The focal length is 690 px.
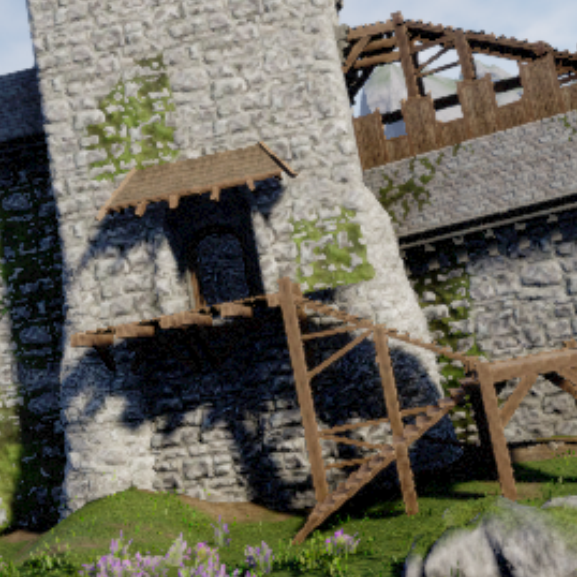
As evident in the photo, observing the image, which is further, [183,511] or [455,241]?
[455,241]

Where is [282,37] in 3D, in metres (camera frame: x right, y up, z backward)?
(-0.14, 8.04, -21.87)

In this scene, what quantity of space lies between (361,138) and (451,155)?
11.7ft

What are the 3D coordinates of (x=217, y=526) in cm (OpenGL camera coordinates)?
(-186, -647, -1908)

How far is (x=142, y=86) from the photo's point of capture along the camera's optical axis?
2258 cm

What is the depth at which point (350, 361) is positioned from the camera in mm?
20376

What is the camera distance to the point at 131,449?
21.4 meters

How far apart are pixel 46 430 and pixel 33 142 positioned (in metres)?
10.5

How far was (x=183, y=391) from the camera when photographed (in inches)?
862

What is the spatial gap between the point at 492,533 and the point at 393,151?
14705 mm

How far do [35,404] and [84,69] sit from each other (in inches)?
466

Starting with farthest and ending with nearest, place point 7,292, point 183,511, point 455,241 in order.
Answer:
point 7,292 → point 455,241 → point 183,511

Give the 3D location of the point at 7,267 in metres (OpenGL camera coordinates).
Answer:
(-10.22, 0.83, -26.19)

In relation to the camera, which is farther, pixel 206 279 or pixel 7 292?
pixel 206 279

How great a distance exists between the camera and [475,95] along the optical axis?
22.5m

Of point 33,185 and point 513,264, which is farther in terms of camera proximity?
point 33,185

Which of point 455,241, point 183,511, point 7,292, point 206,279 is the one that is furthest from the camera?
point 206,279

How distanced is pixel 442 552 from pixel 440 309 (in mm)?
11220

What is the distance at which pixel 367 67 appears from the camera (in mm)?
27305

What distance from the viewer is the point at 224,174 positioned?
69.5 feet

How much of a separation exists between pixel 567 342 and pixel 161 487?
506 inches

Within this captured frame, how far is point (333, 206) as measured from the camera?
69.2 ft

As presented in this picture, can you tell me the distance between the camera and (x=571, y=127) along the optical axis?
67.3ft
